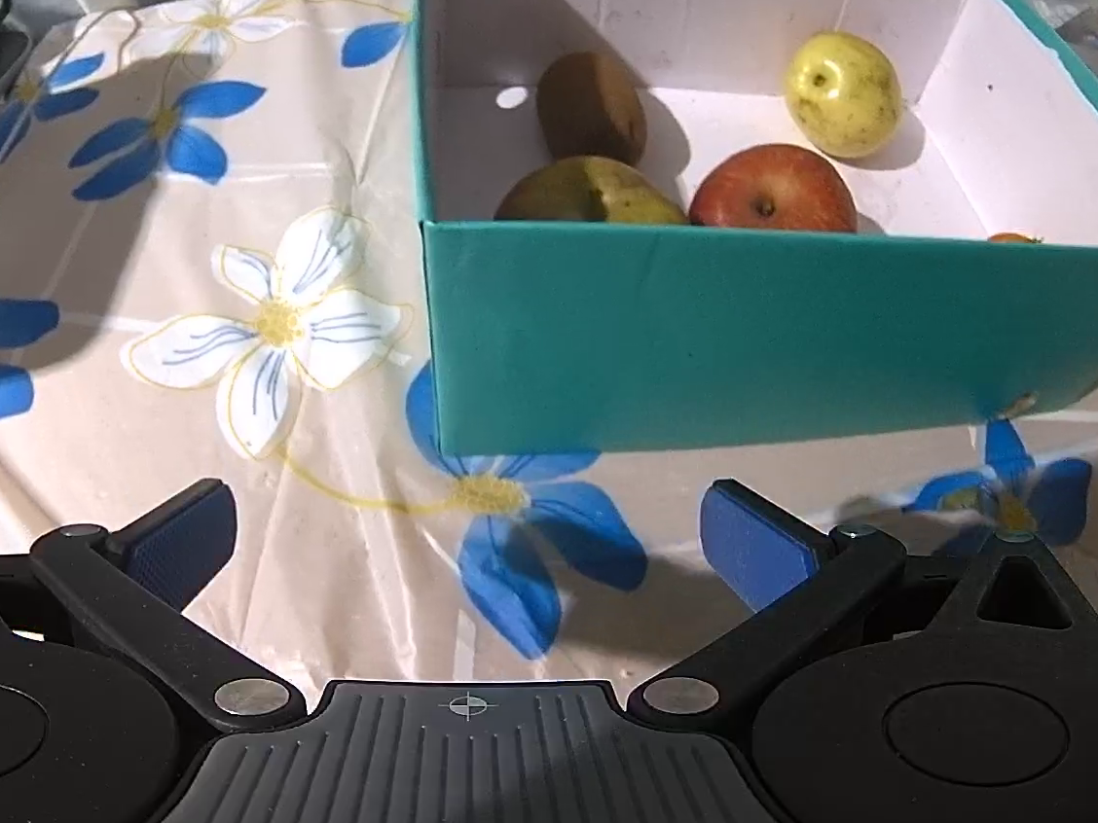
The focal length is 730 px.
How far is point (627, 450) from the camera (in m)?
0.24
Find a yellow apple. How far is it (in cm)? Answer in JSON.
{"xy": [844, 95], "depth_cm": 29.5}
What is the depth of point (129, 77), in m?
0.38
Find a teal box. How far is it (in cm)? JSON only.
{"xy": [568, 337], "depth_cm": 18.1}
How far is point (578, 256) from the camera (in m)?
0.16
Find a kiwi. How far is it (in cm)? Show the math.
Location: (590, 104)
Edge pixels: (537, 101), (643, 111)
Span in pixels = √((643 - 537)² + (111 - 101)²) = 106 px
Physical span ≈ 4.6 cm
Depth = focal length × physical span / span in pixels = 730 × 4.6 / 106 = 31.7 cm
